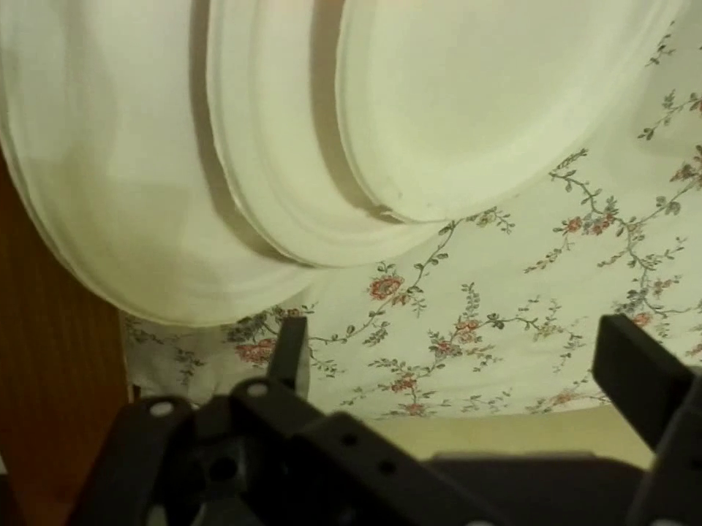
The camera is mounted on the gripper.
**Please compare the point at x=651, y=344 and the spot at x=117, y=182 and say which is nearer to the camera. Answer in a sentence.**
Comparing the point at x=651, y=344 with the spot at x=117, y=182, the nearer to the camera is the point at x=651, y=344.

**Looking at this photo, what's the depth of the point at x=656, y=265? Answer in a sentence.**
From where the picture was taken, the point at x=656, y=265 is about 483 millimeters away.

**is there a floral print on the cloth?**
Yes, the cloth has a print of reddish flowers on leafy stems.

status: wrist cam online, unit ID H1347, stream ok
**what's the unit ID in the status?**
The unit ID is H1347.

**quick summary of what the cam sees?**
Overlapping white plates lie on a pale floral cloth, with dark gripper fingers at the bottom and brown wood on the left.

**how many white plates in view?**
Three plates.

